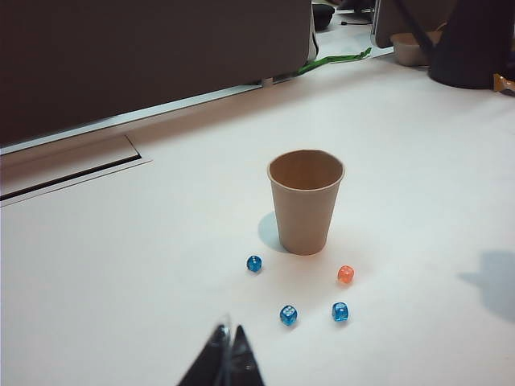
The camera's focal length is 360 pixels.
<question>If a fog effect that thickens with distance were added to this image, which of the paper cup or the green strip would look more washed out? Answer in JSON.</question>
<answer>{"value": "the green strip"}</answer>
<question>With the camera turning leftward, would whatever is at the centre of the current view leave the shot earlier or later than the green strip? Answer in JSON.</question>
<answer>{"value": "later"}</answer>
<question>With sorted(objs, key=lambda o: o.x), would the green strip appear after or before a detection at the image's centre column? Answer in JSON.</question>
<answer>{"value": "after"}</answer>
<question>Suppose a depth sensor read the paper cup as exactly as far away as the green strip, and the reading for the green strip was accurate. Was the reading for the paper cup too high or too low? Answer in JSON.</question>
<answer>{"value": "too high"}</answer>
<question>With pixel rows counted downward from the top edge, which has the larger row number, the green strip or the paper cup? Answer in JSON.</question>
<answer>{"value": "the paper cup"}</answer>
